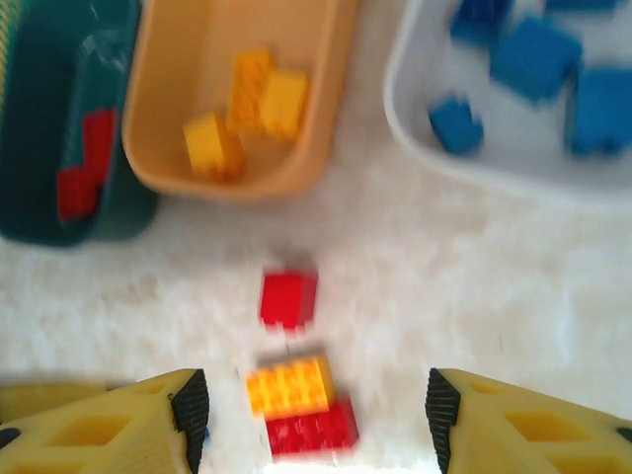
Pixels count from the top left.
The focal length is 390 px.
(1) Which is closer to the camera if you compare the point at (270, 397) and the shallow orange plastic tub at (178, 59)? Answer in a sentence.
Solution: Between the point at (270, 397) and the shallow orange plastic tub at (178, 59), the one that comes first in depth is the point at (270, 397).
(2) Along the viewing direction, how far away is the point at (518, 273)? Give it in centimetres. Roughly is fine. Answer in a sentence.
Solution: The point at (518, 273) appears at a camera distance of 25 cm.
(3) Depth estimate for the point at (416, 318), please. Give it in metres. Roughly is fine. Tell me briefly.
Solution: The depth of the point at (416, 318) is 0.27 m.
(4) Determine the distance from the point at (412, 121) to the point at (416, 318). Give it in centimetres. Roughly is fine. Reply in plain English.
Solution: Straight-line distance, the point at (412, 121) to the point at (416, 318): 13 cm.
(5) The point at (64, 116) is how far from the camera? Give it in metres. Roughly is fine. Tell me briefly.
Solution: The point at (64, 116) sits 0.42 m from the camera.
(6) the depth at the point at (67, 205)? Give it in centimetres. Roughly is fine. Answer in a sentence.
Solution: The point at (67, 205) appears at a camera distance of 38 cm.
